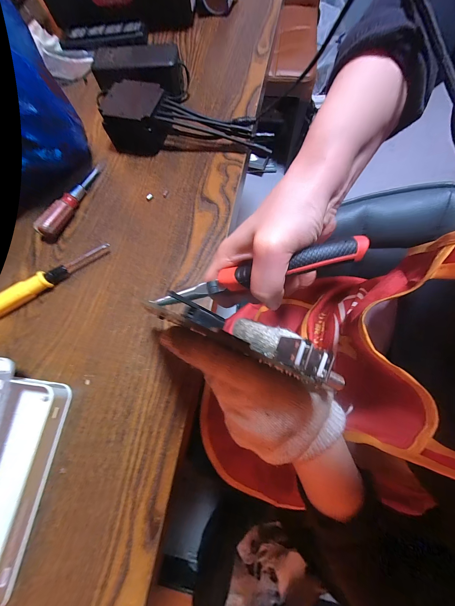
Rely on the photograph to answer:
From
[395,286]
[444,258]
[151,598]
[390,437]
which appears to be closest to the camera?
[444,258]

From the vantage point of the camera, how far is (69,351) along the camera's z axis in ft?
0.866

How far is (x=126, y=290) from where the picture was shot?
0.285 meters

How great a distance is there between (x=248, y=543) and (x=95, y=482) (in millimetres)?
583

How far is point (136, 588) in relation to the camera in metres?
0.195

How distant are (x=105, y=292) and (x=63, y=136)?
21.8cm

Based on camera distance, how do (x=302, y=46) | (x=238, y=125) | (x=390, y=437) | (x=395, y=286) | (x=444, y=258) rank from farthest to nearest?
1. (x=302, y=46)
2. (x=238, y=125)
3. (x=395, y=286)
4. (x=390, y=437)
5. (x=444, y=258)

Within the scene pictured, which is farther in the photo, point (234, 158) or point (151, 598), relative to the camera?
point (151, 598)

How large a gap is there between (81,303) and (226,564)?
656 mm

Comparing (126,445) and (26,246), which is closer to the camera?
(126,445)

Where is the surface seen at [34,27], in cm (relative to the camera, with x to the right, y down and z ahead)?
(-33.8, -48.2, 41.9)

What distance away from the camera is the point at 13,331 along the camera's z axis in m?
0.273

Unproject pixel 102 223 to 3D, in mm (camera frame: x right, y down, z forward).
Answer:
(-165, -106, 317)

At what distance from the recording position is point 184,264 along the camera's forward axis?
0.960 feet

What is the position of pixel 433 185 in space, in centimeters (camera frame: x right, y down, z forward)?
(36.2, -20.7, 42.1)

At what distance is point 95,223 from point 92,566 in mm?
353

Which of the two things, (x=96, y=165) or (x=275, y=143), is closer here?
(x=96, y=165)

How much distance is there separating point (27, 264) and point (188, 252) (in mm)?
206

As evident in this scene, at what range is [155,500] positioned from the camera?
0.215 metres

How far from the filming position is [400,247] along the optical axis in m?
0.466

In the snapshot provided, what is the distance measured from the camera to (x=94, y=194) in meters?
0.335

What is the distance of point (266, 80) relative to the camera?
2.692 ft

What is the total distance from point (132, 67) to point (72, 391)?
0.439m
